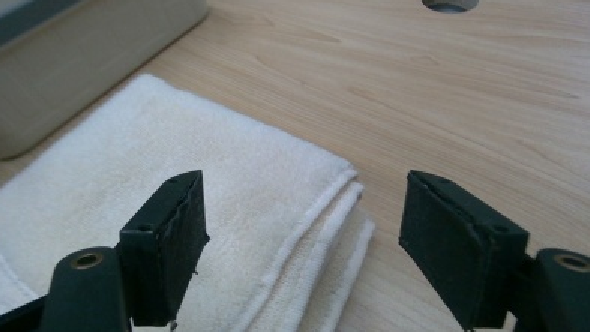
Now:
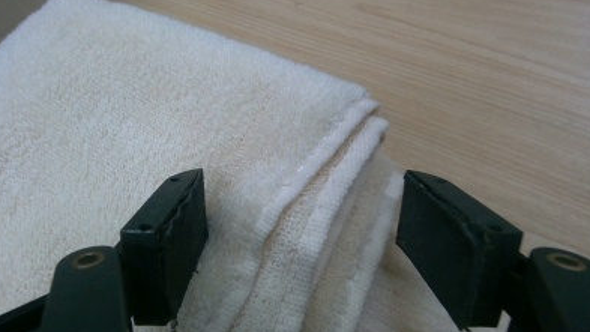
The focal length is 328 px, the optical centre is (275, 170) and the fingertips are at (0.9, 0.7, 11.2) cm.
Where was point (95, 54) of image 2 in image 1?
[165, 126]
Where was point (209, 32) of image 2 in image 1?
[246, 116]
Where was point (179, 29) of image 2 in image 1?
[225, 113]
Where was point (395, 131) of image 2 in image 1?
[373, 189]
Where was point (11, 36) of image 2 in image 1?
[107, 110]
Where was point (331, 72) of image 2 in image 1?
[328, 149]
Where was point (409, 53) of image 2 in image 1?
[386, 129]
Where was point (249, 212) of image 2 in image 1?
[275, 240]
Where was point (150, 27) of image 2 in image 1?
[205, 111]
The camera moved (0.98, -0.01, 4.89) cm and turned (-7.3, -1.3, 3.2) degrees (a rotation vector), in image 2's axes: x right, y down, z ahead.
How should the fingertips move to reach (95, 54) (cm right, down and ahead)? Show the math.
In image 1: (165, 126)
Lens distortion: small
With the camera's turn undone = (165, 126) rotated by (7.3, 1.3, -3.2) degrees = (167, 89)
Parallax in x = 167 - 95 = 72 px
Pixels from centre = 167 - 275 = -108 px
Depth = (focal length · move right - pixels from centre · move ahead) / parallax = (328 · 0.98 - (-108) · 4.89) / 72 = (321.44 - (-528.12)) / 72 = 849.56 / 72 = 11.8 cm
Right of the camera = (x - centre x) · depth / focal length = (95 - 275) · 11.8 / 328 = -6.5 cm
Down from the camera = (y - centre y) · depth / focal length = (54 - 170) · 11.8 / 328 = -4.2 cm
From the fingertips = (right, down, depth) - fingertips = (-6.5, -4.2, 11.8) - (0.9, 0.7, 11.2) = (-7.4, -4.9, 0.6) cm
Would the fingertips close on that exact spot? no
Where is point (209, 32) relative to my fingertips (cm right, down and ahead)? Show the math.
In image 1: (246, 116)
Lens distortion: small
With the camera's turn undone = (246, 116) rotated by (7.3, 1.3, -3.2) degrees = (249, 74)
Parallax in y = 74 - 32 = 42 px
Pixels from centre = 74 - 170 = -96 px
Depth = (focal length · move down - pixels from centre · move ahead) / parallax = (328 · (-0.01) - (-96) · 4.89) / 42 = (-3.28 - (-469.44)) / 42 = 466.16 / 42 = 11.1 cm
Right of the camera = (x - centre x) · depth / focal length = (209 - 275) · 11.1 / 328 = -2.2 cm
Down from the camera = (y - centre y) · depth / focal length = (32 - 170) · 11.1 / 328 = -4.7 cm
From the fingertips = (right, down, depth) - fingertips = (-2.2, -4.7, 11.1) - (0.9, 0.7, 11.2) = (-3.1, -5.4, -0.1) cm
Would the fingertips close on that exact spot? no
